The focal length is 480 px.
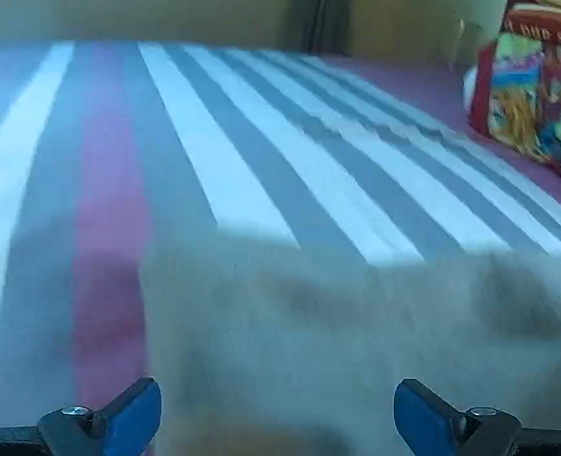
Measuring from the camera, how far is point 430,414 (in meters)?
0.109

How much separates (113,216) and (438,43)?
6.238ft

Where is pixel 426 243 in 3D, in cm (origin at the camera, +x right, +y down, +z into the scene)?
(11.2, 1.1, 36.2)

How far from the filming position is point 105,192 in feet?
1.122

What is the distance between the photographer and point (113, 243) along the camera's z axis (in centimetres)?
28.4

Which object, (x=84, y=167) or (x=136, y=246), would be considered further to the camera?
(x=84, y=167)

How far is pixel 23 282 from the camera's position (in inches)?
9.23

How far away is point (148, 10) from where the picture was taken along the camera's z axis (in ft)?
5.404

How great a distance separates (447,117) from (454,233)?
0.521 meters

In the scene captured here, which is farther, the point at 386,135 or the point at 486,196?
the point at 386,135

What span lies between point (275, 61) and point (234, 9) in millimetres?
937

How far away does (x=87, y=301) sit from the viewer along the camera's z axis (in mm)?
233

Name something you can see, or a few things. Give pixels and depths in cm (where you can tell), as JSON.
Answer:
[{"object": "pants", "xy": [377, 341]}, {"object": "bed sheet", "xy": [214, 133], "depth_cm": 50.1}]

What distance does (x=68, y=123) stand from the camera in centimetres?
46.6

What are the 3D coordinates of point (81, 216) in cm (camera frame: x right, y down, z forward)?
(-13.3, -0.9, 30.6)

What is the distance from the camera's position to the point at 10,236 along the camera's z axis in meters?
0.271

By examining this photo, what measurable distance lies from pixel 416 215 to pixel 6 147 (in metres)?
0.375

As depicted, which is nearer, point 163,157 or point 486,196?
point 163,157
